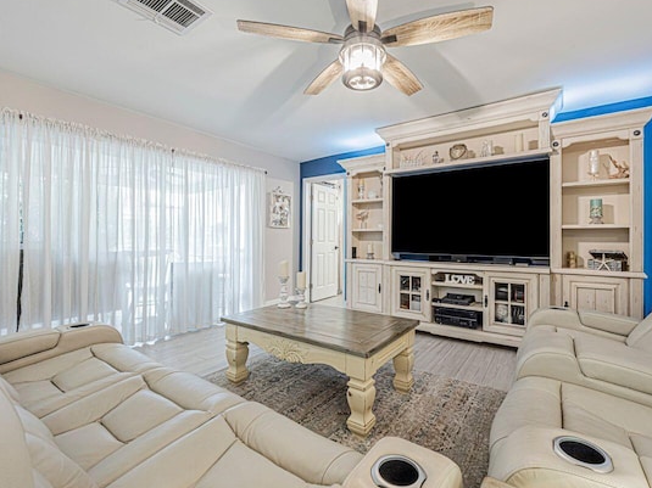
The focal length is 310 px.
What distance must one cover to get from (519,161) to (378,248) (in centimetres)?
218

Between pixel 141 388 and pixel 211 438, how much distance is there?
0.58m

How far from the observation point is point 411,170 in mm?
3766

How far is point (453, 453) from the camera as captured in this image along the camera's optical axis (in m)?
1.60

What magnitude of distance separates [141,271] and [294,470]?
3206 millimetres

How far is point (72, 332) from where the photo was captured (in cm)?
193

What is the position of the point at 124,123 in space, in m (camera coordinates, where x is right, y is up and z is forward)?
(-2.07, 1.26, 3.45)

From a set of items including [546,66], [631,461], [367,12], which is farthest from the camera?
[546,66]

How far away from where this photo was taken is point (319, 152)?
5.03m

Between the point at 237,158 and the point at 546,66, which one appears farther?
the point at 237,158

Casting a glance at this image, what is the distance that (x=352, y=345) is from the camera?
1.88 metres

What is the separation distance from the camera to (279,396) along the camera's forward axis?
2260 mm

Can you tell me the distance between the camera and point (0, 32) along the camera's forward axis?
2.23 metres

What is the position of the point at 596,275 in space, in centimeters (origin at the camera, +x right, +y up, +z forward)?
(248, -29, 268)

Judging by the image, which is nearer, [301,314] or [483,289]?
[301,314]

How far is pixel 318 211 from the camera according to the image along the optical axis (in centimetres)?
583

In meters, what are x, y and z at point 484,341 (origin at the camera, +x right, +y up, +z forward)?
(1.69, -1.03, 3.21)

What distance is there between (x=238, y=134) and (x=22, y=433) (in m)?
4.11

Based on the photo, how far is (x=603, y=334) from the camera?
1.89m

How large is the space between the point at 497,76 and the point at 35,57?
11.8 ft

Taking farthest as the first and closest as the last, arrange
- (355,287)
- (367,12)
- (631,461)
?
(355,287), (367,12), (631,461)

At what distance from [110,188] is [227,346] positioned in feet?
6.80
